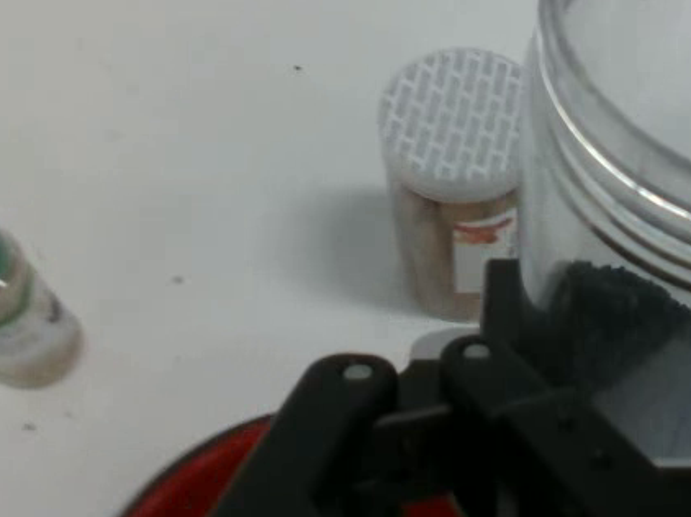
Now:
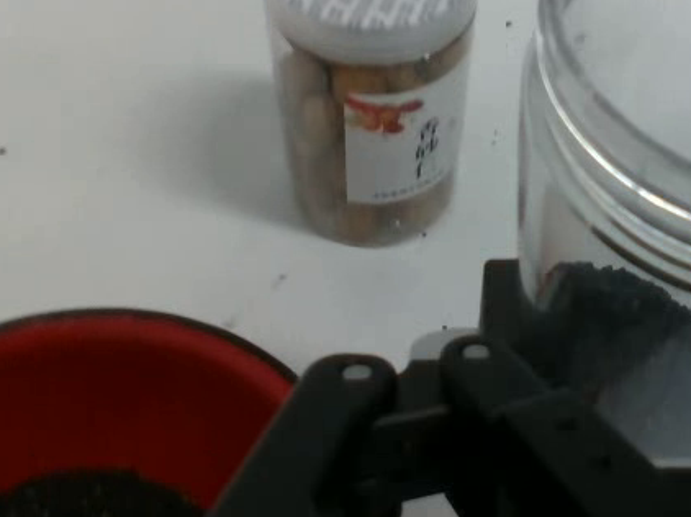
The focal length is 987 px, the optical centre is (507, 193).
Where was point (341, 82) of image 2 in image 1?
[449, 213]
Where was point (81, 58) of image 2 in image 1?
[221, 191]
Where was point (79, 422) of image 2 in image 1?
hidden
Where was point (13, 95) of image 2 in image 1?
[175, 230]
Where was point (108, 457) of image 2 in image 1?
hidden
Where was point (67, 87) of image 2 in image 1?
[216, 218]
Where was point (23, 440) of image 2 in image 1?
hidden
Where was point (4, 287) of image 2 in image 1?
[199, 390]
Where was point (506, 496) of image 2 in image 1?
on the gripper
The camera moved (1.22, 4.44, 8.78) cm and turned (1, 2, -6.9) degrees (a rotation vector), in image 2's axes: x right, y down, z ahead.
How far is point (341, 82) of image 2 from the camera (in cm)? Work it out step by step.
Match in image 1: (449, 213)
Lens distortion: small
Without the rotation = (449, 213) rotated by (-1, -2, 6.9) degrees = (411, 221)
Parallax in y = 221 - 82 = 139 px
Pixels from centre = 221 - 193 = 28 px
Depth = (focal length * move down - pixels from centre * move ahead) / parallax = (987 * 4.44 - 28 * 8.78) / 139 = (4382.28 - 245.84) / 139 = 4136.44 / 139 = 29.8 cm
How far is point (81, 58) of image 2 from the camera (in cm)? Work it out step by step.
Match in image 1: (221, 191)
Lens distortion: small
Without the rotation = (221, 191) rotated by (-1, -2, 6.9) degrees = (185, 171)
Parallax in y = 171 - 58 = 113 px
Pixels from centre = 171 - 193 = -22 px
Depth = (focal length * move down - pixels from centre * move ahead) / parallax = (987 * 4.44 - (-22) * 8.78) / 113 = (4382.28 - (-193.16)) / 113 = 4575.44 / 113 = 40.5 cm
